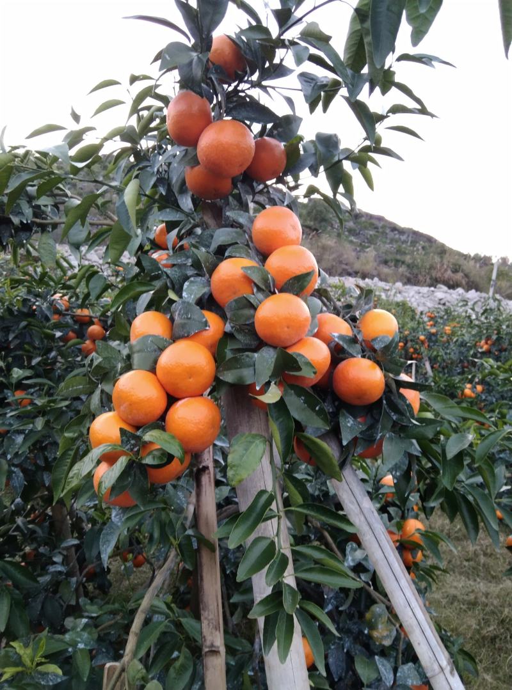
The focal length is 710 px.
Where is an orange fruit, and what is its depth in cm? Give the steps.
Position in the image: (185, 369)
Endpoints: (156, 366), (214, 372)
Apparent size = sqrt((214 - 156)^2 + (372 - 366)^2) = 58 px
Actual size: about 7.2 cm
Depth = focal length * actual size / apparent size = 710 * 7.2 / 58 = 88.1 cm
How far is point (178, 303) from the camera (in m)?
0.919
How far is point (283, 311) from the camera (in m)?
0.877
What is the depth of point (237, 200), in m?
1.097
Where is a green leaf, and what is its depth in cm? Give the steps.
Position in the image: (312, 639)
Endpoints: (299, 609), (324, 674)
Apparent size = sqrt((324 - 299)^2 + (674 - 609)^2) = 70 px
Actual size: about 9.1 cm
Depth = focal length * actual size / apparent size = 710 * 9.1 / 70 = 92.3 cm
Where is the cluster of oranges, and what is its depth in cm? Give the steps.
Position in the image: (153, 400)
Endpoints: (112, 504), (205, 311)
Apparent size = sqrt((205 - 112)^2 + (504 - 311)^2) = 214 px
Actual size: about 26.6 cm
Depth = focal length * actual size / apparent size = 710 * 26.6 / 214 = 88.3 cm
